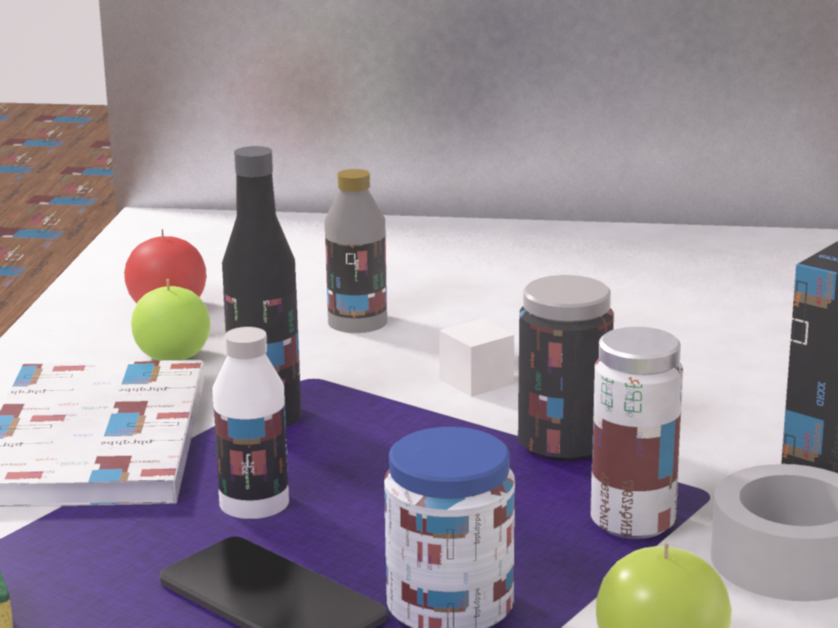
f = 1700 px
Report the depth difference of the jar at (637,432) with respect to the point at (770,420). Roughly -0.7 ft.
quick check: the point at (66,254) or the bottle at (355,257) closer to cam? The bottle at (355,257).
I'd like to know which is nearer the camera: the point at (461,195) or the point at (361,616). The point at (361,616).
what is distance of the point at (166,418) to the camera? Roughly 4.5 ft.
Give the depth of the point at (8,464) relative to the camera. Roughly 4.3 ft.
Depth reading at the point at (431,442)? Roughly 3.6 ft.
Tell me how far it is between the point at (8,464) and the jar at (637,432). Roughly 1.6 ft.
